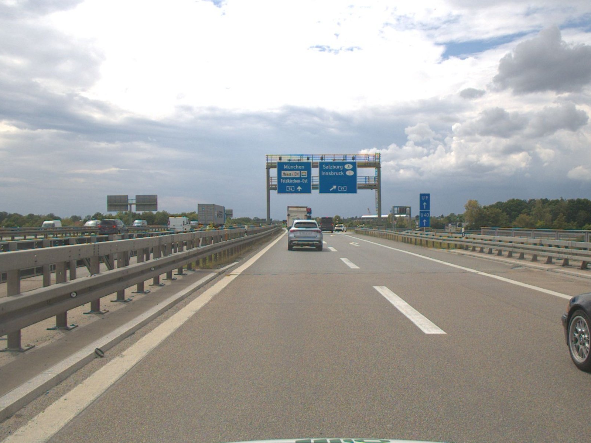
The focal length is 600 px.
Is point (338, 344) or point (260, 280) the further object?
point (260, 280)

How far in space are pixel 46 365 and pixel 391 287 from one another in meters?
9.17

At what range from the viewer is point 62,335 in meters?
7.50

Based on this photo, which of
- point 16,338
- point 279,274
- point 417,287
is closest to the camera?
point 16,338

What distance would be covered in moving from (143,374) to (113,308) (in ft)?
13.6

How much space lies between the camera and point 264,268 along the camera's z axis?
19.1 meters

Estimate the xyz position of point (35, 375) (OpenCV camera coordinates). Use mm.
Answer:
(-2416, 1365, 5624)

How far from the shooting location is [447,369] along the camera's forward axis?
6.14m

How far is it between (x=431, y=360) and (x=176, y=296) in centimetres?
621

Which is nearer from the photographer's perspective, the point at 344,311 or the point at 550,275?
the point at 344,311

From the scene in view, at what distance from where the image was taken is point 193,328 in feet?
28.0

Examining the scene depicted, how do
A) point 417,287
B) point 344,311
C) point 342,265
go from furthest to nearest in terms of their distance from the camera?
1. point 342,265
2. point 417,287
3. point 344,311

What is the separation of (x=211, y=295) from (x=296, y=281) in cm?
332

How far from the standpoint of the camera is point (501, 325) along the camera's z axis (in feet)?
28.5

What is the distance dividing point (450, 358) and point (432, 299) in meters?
5.24

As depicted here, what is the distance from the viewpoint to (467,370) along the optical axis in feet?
20.1

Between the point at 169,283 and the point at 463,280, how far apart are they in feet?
24.7

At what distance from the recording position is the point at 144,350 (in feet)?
23.3

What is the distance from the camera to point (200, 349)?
7126 millimetres

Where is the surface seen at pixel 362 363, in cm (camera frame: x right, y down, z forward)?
(72, 146, 641)

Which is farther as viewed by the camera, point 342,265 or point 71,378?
point 342,265

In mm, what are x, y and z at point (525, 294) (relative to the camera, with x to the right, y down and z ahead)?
(4927, 1486, 12635)

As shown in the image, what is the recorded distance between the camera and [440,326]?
28.4 feet
